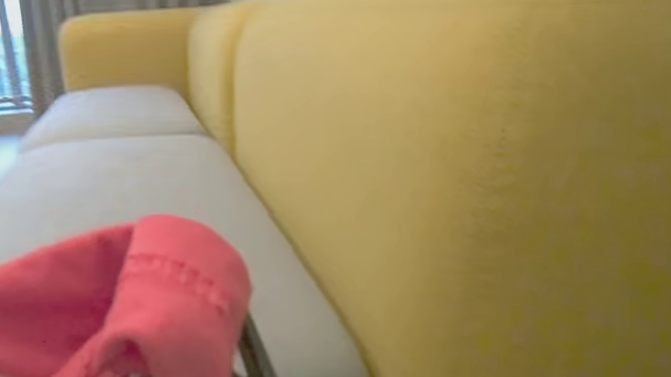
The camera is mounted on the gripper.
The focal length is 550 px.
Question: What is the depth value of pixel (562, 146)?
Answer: 0.45 meters.

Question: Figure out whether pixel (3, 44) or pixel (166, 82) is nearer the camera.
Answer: Pixel (166, 82).

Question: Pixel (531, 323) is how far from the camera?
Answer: 0.49 meters.

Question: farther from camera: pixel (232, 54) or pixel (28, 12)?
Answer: Pixel (28, 12).

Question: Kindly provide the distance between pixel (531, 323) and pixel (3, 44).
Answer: 3.54 meters.

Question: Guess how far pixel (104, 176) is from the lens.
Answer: 0.98 meters.

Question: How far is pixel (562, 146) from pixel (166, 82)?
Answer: 2.29 meters.

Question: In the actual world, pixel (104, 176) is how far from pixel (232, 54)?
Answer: 0.63 meters.

